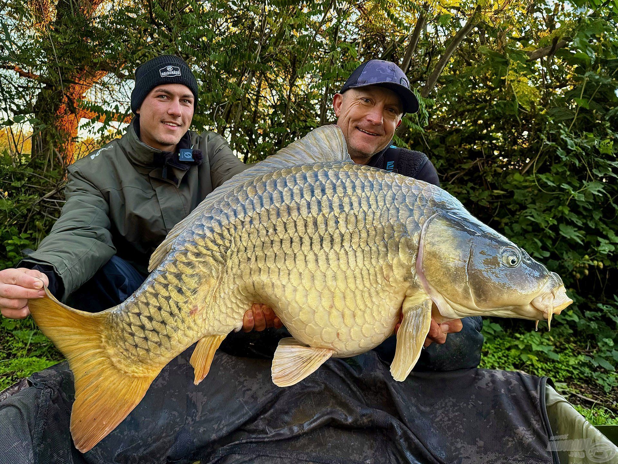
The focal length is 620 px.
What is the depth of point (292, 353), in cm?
122.9
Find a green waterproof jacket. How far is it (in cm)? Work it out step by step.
Location: (126, 205)
Opposite edges: (26, 266), (226, 141)
Size in the image = sqrt((226 - 26)**2 + (266 - 141)**2) = 236 px
Actual size ~ 61.7 cm
Distance from the camera = focal length * actual size / size in the image = 620 * 61.7 / 236 = 162.1 cm
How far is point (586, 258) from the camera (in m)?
2.25
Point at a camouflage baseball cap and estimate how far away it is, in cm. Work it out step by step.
Location: (384, 80)
Opposite edges: (355, 69), (417, 100)
Size in the image = sqrt((417 - 355)**2 + (100 - 69)**2) = 69 px
Actual size ~ 18.8 cm
Distance from the camera = focal length * actual size / size in the image = 620 * 18.8 / 69 = 168.9 cm
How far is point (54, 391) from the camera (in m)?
1.34
